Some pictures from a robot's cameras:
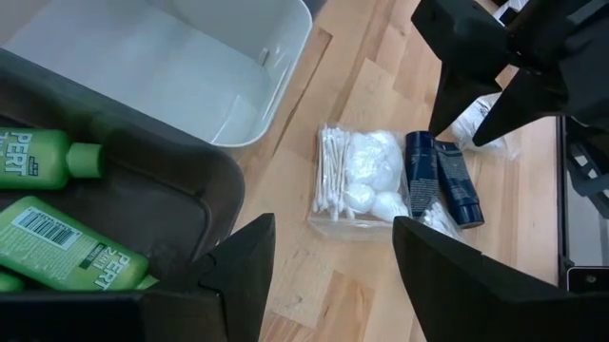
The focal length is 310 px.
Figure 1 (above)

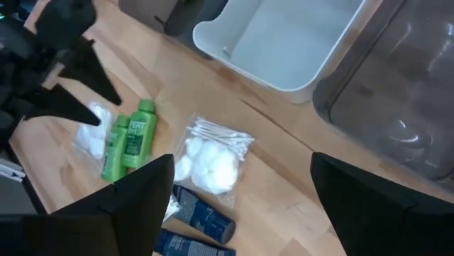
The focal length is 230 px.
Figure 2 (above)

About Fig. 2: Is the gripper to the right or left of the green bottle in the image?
Right.

